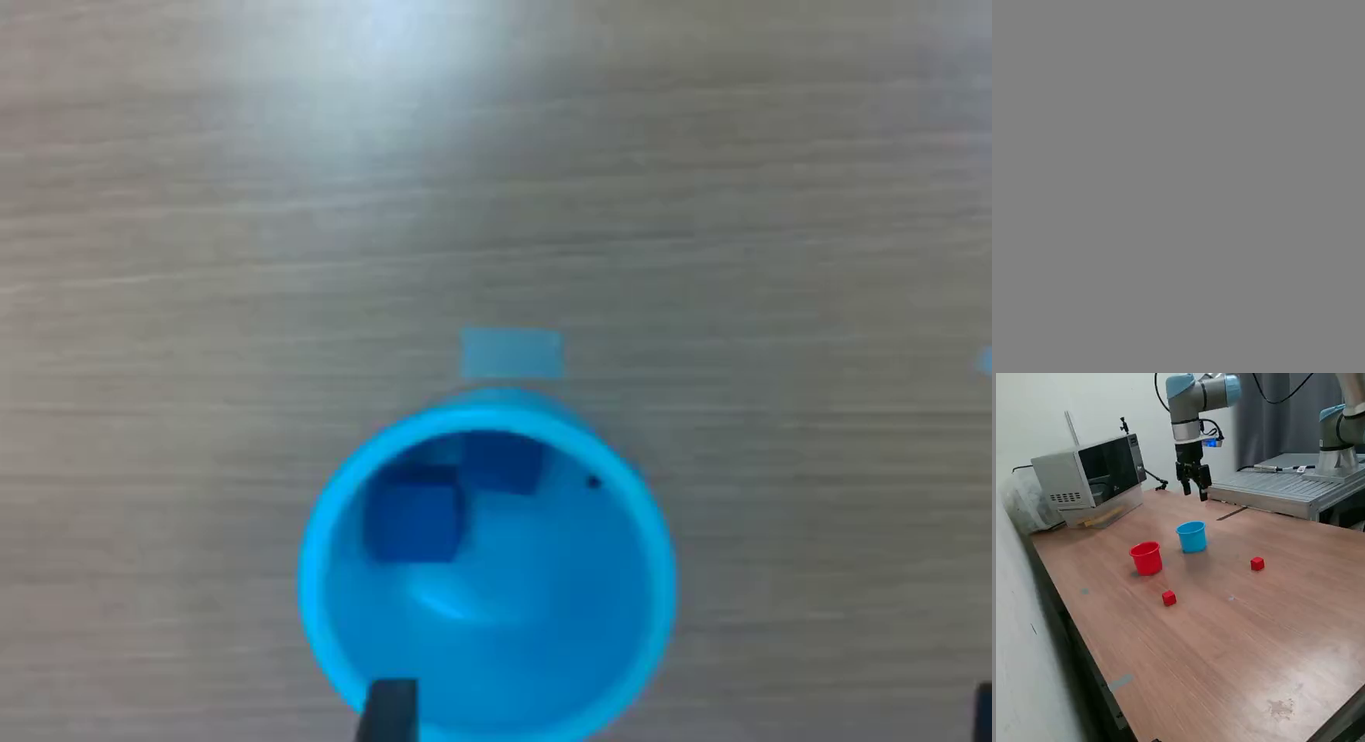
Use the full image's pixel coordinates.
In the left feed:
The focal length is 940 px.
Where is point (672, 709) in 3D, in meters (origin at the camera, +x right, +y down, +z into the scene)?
(0.062, 0.118, 0.334)

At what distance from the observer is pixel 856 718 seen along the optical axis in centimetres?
33.2

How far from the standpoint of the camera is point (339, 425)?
32.0 cm

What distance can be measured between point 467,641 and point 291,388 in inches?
4.03

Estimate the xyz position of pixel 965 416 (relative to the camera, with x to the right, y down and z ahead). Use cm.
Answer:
(15.3, 1.4, 31.0)

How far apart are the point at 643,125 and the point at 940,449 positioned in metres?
0.143

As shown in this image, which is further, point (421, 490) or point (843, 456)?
point (843, 456)

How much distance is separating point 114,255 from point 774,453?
0.227 metres

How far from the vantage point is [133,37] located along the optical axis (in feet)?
0.982

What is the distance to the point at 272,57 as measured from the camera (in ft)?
0.979

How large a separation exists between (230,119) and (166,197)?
0.033 metres

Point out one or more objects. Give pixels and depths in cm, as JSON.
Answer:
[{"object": "blue bin", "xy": [636, 619], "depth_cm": 26.2}]

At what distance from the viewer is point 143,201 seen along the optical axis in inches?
12.16

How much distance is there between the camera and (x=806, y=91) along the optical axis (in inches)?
11.53

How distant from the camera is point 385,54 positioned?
0.973 ft

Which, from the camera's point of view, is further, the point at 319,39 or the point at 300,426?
the point at 300,426

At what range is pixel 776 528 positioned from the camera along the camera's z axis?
0.320m
